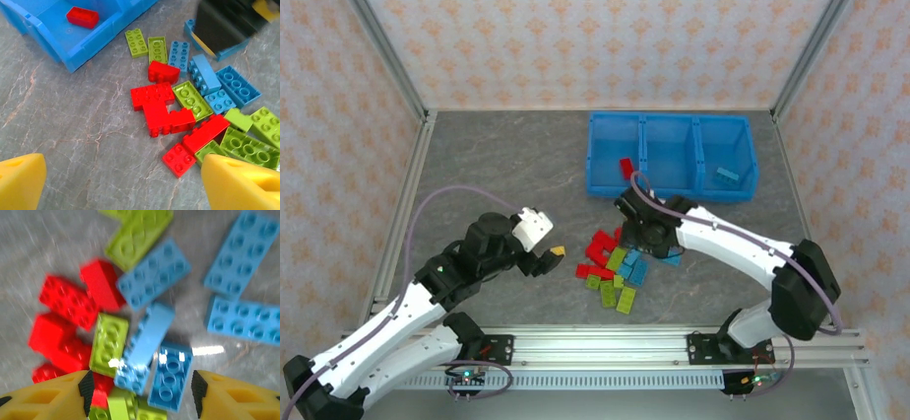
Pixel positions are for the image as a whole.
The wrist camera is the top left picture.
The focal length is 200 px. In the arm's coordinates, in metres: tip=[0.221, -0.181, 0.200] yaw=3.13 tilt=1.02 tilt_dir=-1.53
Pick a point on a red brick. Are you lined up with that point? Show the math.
Red brick: at (82, 17)
Where the gripper would land if it went straight down: (140, 195)
Error right in the picture ~ -0.100 m
Error up in the picture ~ 0.330 m
Picture right, in the arm's axes = (cos(yaw), sin(yaw)) = (cos(3.13), sin(3.13)) = (-1.000, 0.012)
Picture up, in the arm's axes = (-sin(yaw), cos(yaw)) = (-0.012, -1.000)
Move = error right * picture right + error up * picture up = -0.100 * (-1.000, 0.012) + 0.330 * (-0.012, -1.000) = (0.096, -0.331) m
New position = tip + move = (0.221, -0.181) + (0.096, -0.331) = (0.317, -0.512) m
Length of the move = sqrt(0.096**2 + (-0.331)**2) = 0.345 m
Lined up (within 0.02 m)? 0.345 >= 0.02, so no
